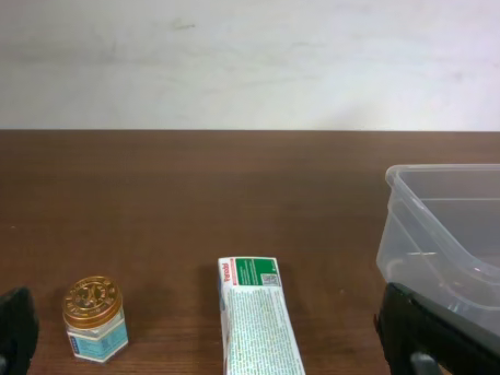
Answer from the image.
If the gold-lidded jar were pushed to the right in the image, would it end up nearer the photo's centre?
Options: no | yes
yes
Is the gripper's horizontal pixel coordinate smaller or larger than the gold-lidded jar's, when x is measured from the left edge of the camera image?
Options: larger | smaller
larger
